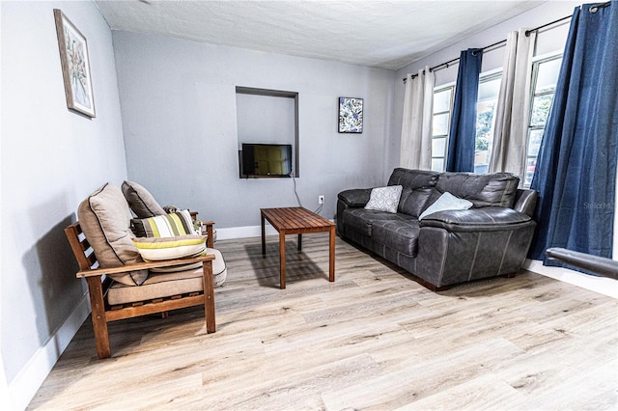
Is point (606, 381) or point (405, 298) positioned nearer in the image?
point (606, 381)

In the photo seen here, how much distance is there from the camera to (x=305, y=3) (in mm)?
2486

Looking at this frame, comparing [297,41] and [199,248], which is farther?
[297,41]

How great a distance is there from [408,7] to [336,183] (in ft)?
7.76

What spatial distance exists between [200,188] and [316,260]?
183 cm

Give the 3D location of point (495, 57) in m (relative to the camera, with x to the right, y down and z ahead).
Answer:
(2.02, -1.61, 2.96)

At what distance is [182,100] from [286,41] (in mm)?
1460

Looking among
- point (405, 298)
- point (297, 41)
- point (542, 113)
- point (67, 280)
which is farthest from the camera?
point (297, 41)

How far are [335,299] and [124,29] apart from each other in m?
3.64

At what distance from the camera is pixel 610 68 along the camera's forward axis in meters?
2.01

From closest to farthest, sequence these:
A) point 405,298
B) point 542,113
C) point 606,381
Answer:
point 606,381
point 405,298
point 542,113

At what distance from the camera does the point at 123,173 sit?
3.12 m

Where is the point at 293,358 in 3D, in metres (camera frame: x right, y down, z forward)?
(-0.09, 0.84, 1.49)

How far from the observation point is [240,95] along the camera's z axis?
3803 millimetres

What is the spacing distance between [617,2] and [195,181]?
420 cm

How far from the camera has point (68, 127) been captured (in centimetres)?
180

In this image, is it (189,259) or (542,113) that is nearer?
(189,259)

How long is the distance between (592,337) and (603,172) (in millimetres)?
1262

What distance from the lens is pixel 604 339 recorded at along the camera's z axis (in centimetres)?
164

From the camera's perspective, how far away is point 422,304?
2.06 metres

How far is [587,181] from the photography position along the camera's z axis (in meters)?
2.18

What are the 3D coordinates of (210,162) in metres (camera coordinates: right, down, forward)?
(-1.31, -0.57, 3.60)

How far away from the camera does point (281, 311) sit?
197 cm
